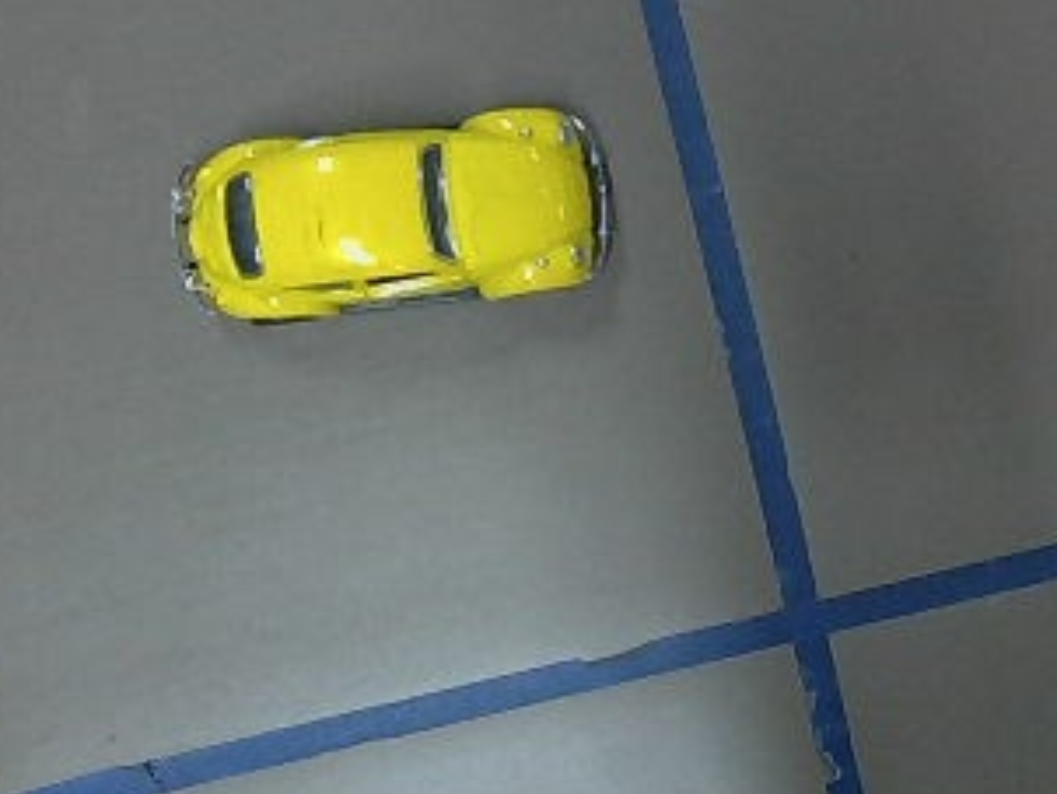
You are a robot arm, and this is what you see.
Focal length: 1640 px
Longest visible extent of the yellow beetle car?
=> 4.1 inches
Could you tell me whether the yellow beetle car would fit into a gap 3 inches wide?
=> yep
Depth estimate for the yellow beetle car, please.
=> 15.1 inches
